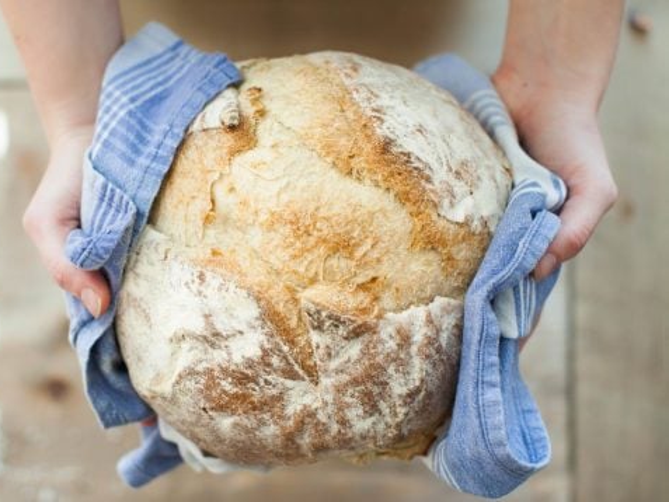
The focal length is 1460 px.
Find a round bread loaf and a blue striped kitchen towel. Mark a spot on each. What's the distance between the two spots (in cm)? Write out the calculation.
Round bread loaf: at (313, 262), depth ≈ 85.8 cm
Blue striped kitchen towel: at (125, 204), depth ≈ 88.3 cm
Gap in the image plane ≈ 11.8 cm
Depth gap = 88.3 - 85.8 = 2.5 cm
Distance = √(gap in the image plane² + depth gap²) = √(11.8² + 2.5²) = 12.1 cm
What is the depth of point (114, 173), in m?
0.893
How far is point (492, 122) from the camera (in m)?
0.959
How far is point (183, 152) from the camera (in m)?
0.892
